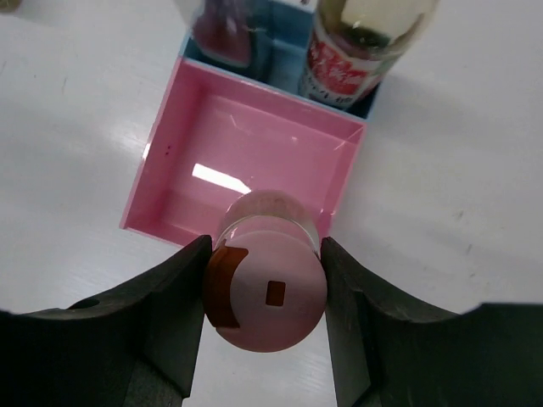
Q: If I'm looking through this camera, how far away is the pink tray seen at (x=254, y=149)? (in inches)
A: 13.6 inches
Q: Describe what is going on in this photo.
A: A gripper with two black fingers is holding a bottle or container by its round top, seen from above. Below it is an open bin with an empty-looking compartment, and next to that is another section holding a couple of bottle-like items.
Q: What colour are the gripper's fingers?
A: The gripper's fingers are black.
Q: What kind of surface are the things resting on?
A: A plain white surface
